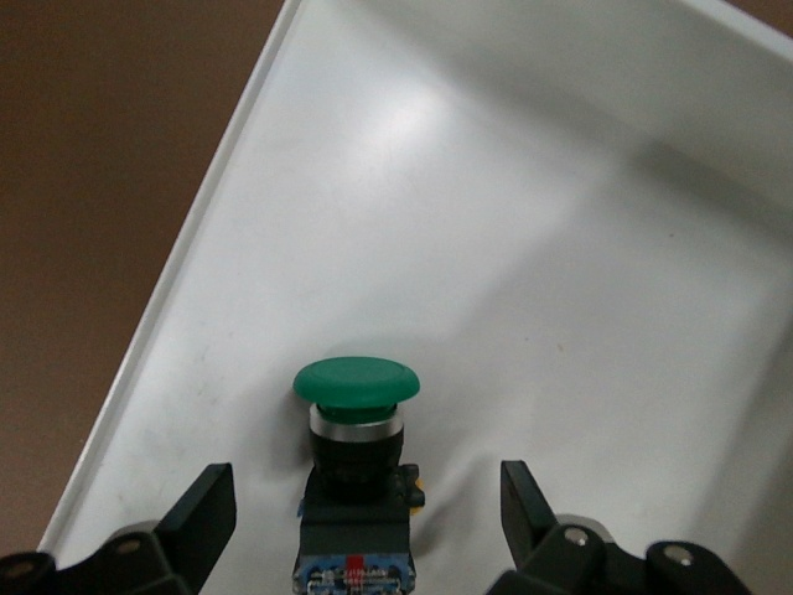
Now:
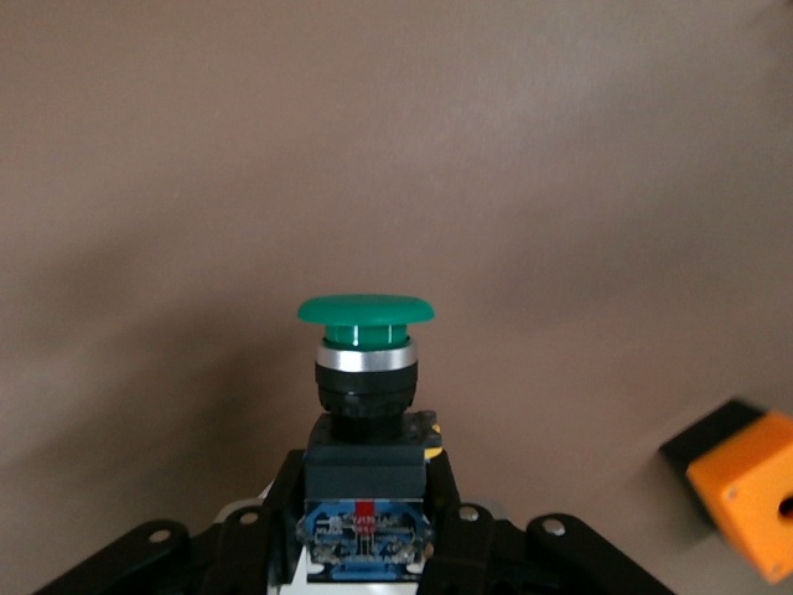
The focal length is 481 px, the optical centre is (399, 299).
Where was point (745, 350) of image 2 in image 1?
out of view
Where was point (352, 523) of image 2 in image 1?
moved
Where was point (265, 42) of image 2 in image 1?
out of view
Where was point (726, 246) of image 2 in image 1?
out of view
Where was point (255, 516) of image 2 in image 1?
on the gripper
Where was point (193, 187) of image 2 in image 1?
out of view
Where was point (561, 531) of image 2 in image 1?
on the gripper
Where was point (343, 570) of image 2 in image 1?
moved
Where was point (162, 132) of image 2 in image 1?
out of view
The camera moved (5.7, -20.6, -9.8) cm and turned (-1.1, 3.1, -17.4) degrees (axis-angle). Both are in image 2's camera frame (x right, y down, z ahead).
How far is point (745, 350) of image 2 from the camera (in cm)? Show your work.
Same point in image 1: out of view, so can't triangulate
Estimated depth ~ 35.3 cm
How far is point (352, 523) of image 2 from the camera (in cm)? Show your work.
Same point in image 1: it moved, so can't triangulate
Estimated depth ~ 12.7 cm
